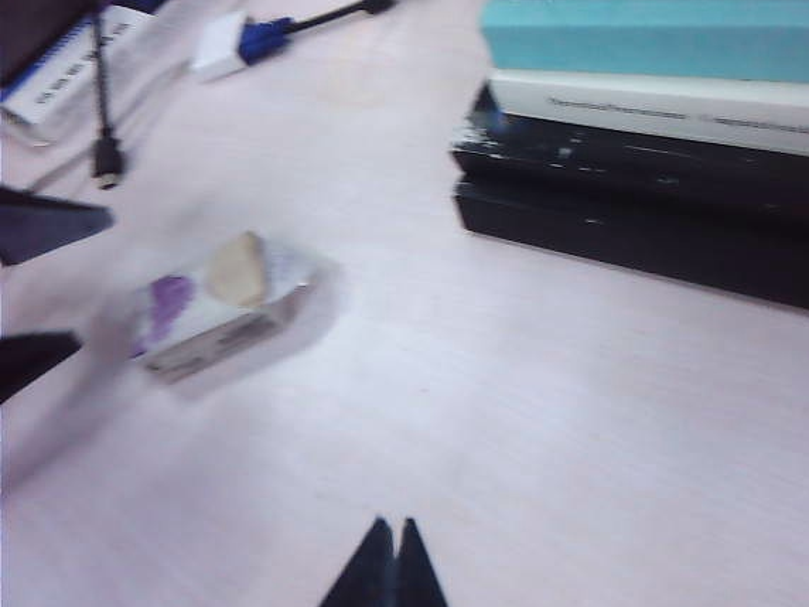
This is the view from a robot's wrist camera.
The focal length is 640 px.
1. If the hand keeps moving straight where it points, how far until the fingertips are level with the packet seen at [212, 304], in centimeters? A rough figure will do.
21cm.
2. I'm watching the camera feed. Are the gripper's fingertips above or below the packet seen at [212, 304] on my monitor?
Below.
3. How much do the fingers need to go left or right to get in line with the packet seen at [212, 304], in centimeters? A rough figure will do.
12cm to the left.
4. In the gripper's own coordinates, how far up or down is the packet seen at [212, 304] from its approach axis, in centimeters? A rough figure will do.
10cm down.
